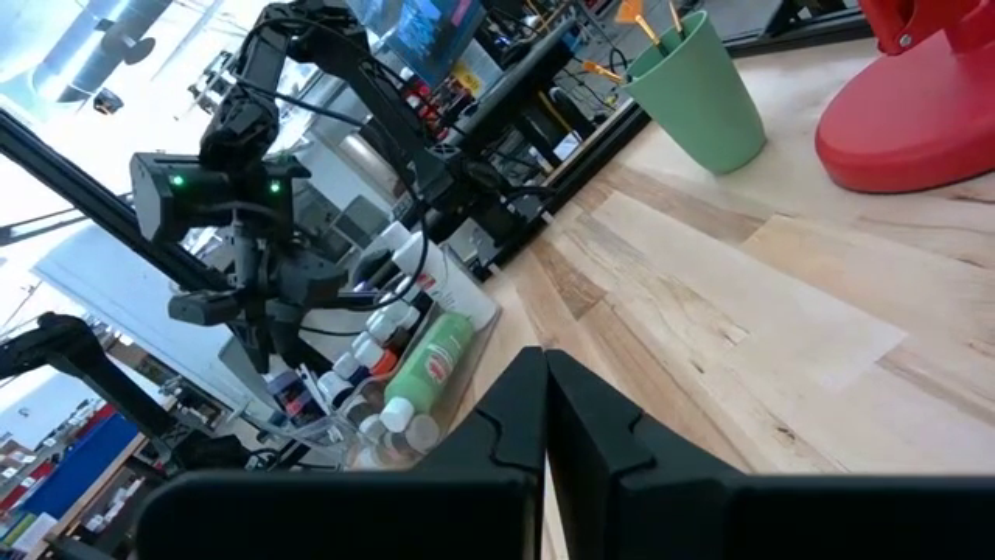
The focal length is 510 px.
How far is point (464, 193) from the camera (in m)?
0.703
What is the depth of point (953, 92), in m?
0.288
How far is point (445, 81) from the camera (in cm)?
137.1
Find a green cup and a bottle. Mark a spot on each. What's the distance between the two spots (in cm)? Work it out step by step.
Green cup: at (686, 86), depth ≈ 40.7 cm
Bottle: at (415, 386), depth ≈ 53.6 cm
Offset across the image ≈ 35.9 cm
Depth offset = 53.6 − 40.7 = 12.9 cm
Total distance = √(offset across the image² + depth offset²) = √(35.9² + 12.9²) = 38.1 cm
